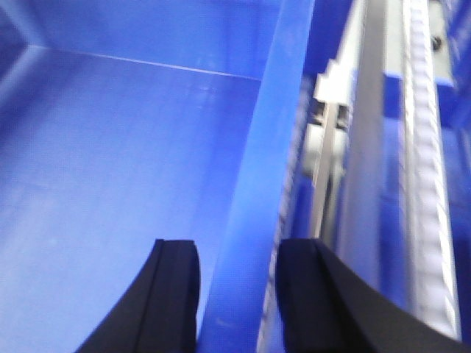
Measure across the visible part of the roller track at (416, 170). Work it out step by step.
True span ≈ 4.7 cm
Edge pixels: (402, 172), (443, 168)
Span in pixels = √((443 - 402)² + (172 - 168)²) = 41 px
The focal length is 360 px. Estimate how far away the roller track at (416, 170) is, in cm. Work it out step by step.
Distance = focal length · true span / span in pixels = 360 · 4.7 / 41 = 41.3 cm
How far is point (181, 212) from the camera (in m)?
0.293
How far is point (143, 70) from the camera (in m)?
0.376
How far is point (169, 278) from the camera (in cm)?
9.2
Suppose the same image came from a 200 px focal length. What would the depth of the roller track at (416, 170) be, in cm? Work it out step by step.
Distance = focal length · true span / span in pixels = 200 · 4.7 / 41 = 22.9 cm
